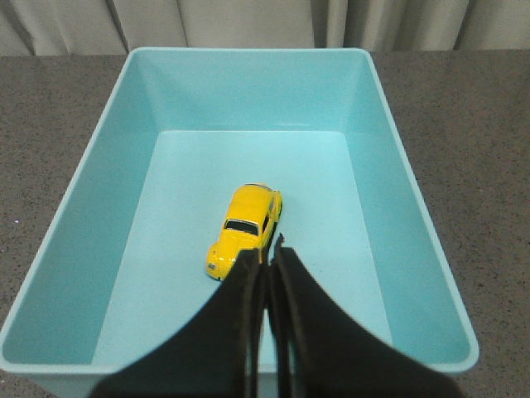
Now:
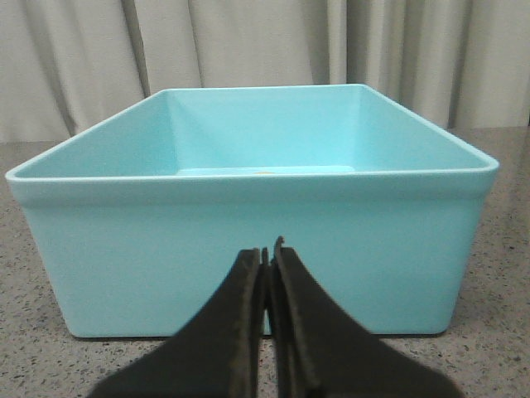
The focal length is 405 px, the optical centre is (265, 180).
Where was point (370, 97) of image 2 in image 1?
[370, 82]
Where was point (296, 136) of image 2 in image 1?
[285, 101]
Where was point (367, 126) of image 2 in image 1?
[363, 110]
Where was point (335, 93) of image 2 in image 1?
[330, 58]
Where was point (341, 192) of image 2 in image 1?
hidden
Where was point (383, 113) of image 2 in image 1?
[380, 122]
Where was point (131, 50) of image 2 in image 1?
out of view
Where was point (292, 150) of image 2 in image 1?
[281, 114]
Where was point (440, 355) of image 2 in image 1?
out of view
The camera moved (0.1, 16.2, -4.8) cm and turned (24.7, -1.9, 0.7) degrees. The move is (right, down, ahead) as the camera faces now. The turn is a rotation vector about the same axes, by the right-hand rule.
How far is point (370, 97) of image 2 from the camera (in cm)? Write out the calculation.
Match in image 1: (370, 82)
Lens distortion: small
Corrected for the turn = (370, 82) rotated by (-24.7, 1.9, -0.7) degrees = (383, 258)
Shift in y = 258 - 97 = 161 px
Pixels from centre = 258 - 180 = 78 px
Depth = (focal length · move down - pixels from centre · move ahead) / shift = (405 · 16.2 - 78 · (-4.8)) / 161 = (6561 - (-374.4)) / 161 = 6935.4 / 161 = 43.1 cm
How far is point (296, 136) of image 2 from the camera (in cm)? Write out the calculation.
Match in image 1: (285, 101)
Lens distortion: small
Corrected for the turn = (285, 101) rotated by (-24.7, 1.9, -0.7) degrees = (299, 278)
Shift in y = 278 - 136 = 142 px
Pixels from centre = 278 - 180 = 98 px
Depth = (focal length · move down - pixels from centre · move ahead) / shift = (405 · 16.2 - 98 · (-4.8)) / 142 = (6561 - (-470.4)) / 142 = 7031.4 / 142 = 49.5 cm
